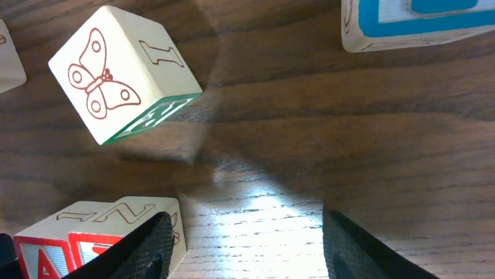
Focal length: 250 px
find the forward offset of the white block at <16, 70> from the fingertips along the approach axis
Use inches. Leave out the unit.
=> 1.8
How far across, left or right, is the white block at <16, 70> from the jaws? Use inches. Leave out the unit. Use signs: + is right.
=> -4.2
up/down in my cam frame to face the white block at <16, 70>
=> up
